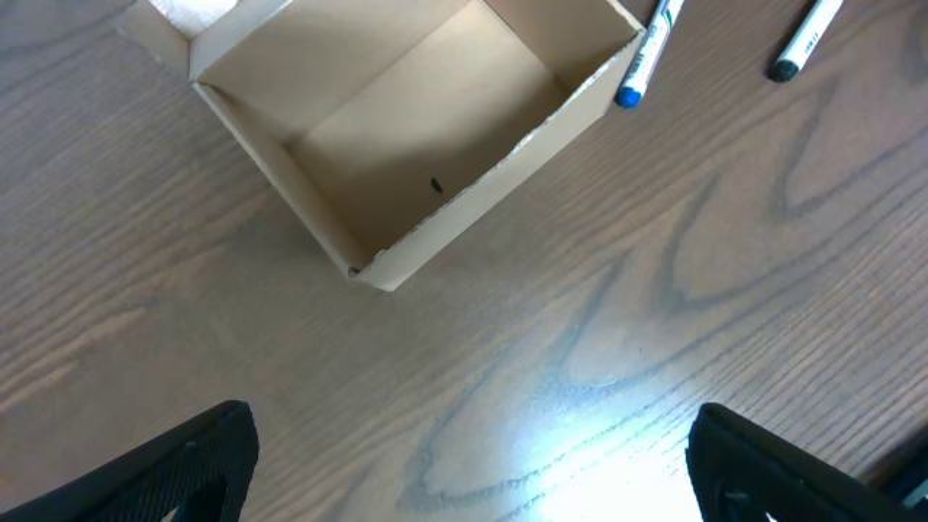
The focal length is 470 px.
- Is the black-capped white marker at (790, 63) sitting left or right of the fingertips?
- Right
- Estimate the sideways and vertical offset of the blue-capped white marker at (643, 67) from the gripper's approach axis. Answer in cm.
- Right: 11.9 cm, up: 5.1 cm
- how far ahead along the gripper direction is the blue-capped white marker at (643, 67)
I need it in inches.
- 10.7 in
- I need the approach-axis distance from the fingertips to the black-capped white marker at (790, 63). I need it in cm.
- 26.8 cm
